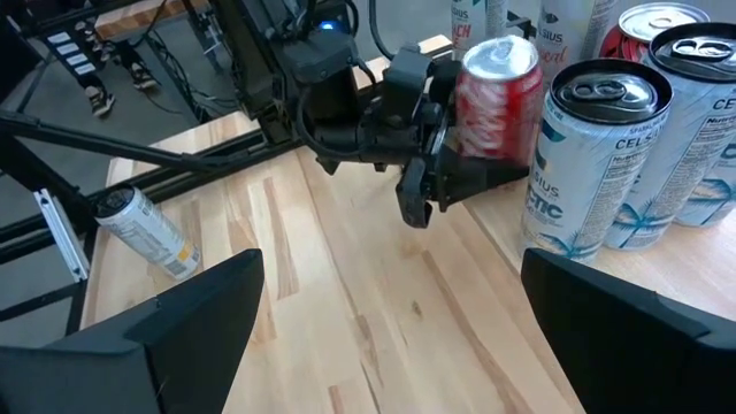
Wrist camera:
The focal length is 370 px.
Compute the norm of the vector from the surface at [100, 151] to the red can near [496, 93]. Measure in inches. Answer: Around 23.3 inches.
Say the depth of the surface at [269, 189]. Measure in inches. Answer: Around 24.8 inches.
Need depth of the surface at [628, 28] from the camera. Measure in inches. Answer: Around 10.6 inches.
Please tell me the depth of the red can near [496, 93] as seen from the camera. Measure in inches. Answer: Around 10.3 inches.
